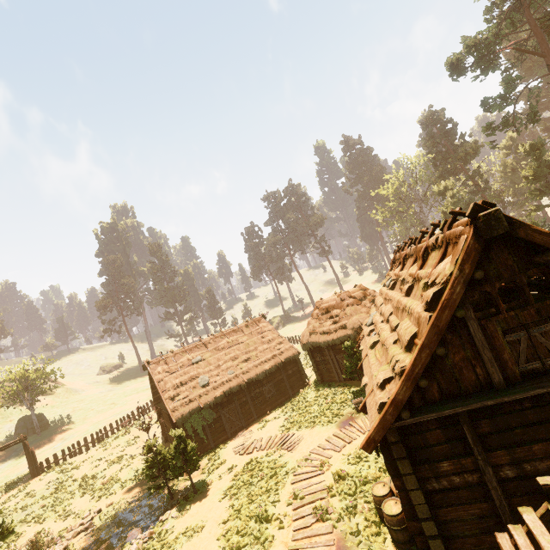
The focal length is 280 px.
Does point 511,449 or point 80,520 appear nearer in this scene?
point 511,449

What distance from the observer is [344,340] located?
793 inches

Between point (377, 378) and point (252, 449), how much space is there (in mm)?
13260

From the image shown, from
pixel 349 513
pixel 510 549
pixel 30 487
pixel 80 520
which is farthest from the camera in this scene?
pixel 30 487

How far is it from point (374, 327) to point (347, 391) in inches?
286

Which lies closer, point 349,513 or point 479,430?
point 479,430

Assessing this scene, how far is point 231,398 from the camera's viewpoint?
22781mm

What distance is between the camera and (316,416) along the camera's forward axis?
1758cm

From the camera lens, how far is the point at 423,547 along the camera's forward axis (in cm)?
693

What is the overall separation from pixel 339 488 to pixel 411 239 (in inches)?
438

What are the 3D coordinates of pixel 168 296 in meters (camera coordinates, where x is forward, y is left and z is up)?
(74.94, 29.16, -5.97)

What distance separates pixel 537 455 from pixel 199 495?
51.1 ft

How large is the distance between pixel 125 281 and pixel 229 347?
5204 cm

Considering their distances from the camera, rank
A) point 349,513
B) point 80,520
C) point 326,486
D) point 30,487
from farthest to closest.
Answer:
point 30,487
point 80,520
point 326,486
point 349,513

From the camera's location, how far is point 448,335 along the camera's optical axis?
705cm

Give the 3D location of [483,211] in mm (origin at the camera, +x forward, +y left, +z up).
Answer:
(6242, -4730, 1434)

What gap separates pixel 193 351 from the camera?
2547cm

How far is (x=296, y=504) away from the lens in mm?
10742

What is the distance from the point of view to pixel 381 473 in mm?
10703

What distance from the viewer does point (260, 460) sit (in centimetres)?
1595

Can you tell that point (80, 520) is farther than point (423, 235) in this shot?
Yes

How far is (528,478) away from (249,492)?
36.3 feet

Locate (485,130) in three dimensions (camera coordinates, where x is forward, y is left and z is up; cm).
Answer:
(2933, -2241, 1544)
